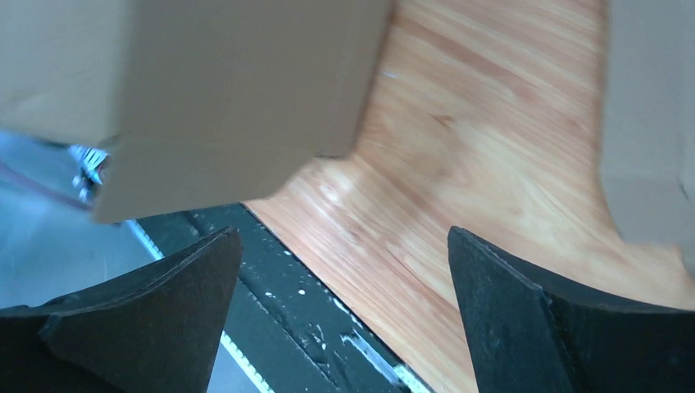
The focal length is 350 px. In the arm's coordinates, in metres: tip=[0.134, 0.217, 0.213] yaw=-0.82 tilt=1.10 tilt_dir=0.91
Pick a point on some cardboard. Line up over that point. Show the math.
Cardboard: pixel (647, 160)
Spot straight below the gripper: (406, 251)
Offset right in the picture: about 0.197 m
Offset up in the picture: about 0.068 m
Picture right, in the arm's axes = (cos(yaw), sin(yaw)) = (cos(-0.82), sin(-0.82)) = (0.682, -0.731)
Picture up, in the arm's axes = (-sin(yaw), cos(yaw)) = (0.731, 0.682)
Move = offset right * picture right + offset up * picture up = 0.197 * (0.682, -0.731) + 0.068 * (0.731, 0.682) = (0.184, -0.098) m
Goal = tip + move = (0.134, 0.217) + (0.184, -0.098) = (0.318, 0.119) m
Distance to move = sqrt(0.184^2 + (-0.098)^2) = 0.208 m
Already lined up (within 0.02 m)? 0.208 >= 0.02, so no
